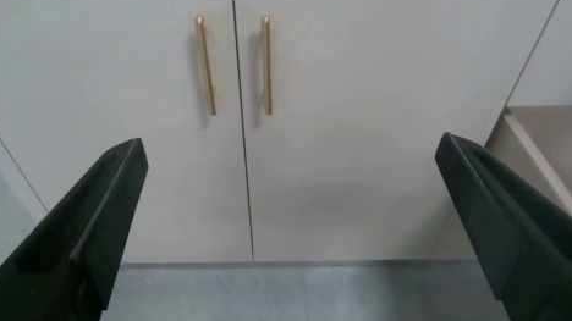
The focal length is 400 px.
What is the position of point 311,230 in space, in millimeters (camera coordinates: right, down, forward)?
(52, 148, 832)

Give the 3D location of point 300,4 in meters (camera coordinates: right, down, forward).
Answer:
(0.016, -0.190, 0.479)

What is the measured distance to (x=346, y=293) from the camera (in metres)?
0.983

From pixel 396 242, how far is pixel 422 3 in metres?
0.549

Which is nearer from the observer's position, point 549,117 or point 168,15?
point 168,15

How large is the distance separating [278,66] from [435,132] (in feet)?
0.940

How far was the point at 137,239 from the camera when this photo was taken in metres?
0.825

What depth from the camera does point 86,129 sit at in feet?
1.969

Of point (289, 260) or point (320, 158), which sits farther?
point (289, 260)

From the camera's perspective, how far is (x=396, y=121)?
0.628 metres

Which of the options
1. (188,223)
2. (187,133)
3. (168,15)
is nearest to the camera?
(168,15)

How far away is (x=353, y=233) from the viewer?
0.850 meters

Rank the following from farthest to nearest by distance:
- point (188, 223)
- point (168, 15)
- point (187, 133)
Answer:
point (188, 223) > point (187, 133) > point (168, 15)

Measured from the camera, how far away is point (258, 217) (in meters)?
0.791

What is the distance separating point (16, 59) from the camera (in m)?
0.503

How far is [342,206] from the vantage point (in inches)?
30.73

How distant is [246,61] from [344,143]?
8.71 inches

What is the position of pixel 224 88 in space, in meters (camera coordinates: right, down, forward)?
(-0.090, -0.104, 0.563)

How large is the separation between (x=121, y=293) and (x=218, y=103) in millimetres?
655

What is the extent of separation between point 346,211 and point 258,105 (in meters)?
0.319

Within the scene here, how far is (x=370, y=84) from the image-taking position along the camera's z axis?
1.882 feet

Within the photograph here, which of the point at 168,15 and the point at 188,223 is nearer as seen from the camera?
the point at 168,15

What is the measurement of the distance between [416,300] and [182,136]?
71.4 centimetres
